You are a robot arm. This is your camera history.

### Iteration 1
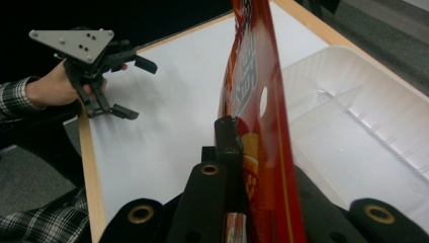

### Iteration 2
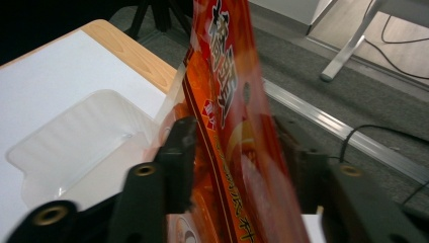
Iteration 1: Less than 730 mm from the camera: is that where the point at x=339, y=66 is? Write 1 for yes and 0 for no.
1
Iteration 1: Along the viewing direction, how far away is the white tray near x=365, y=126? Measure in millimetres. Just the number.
342
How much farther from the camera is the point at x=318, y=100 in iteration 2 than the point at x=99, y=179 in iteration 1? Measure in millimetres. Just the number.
809
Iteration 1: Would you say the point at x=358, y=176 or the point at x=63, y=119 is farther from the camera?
point at x=63, y=119
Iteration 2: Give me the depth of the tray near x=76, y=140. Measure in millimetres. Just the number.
275
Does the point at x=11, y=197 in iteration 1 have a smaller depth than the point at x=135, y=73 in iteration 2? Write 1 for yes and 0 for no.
0
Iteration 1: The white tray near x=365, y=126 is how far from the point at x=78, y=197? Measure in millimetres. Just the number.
568
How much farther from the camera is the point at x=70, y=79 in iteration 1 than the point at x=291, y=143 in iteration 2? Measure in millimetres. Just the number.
249
